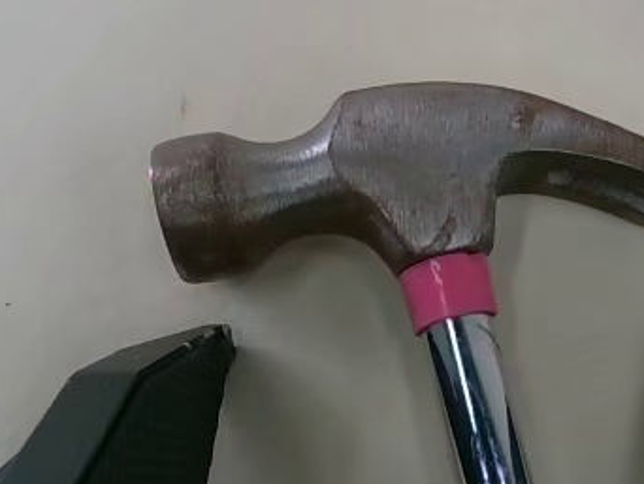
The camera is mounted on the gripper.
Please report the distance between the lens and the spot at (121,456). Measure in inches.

Depth: 2.7 in.

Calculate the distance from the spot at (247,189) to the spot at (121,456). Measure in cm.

Looks like 4.3 cm.

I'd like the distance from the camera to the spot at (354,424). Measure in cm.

The camera is 10.3 cm from the spot at (354,424).

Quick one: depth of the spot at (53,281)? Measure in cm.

Its depth is about 11.5 cm.

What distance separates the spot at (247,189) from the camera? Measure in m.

Looks like 0.102 m.

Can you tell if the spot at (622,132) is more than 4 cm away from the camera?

Yes.

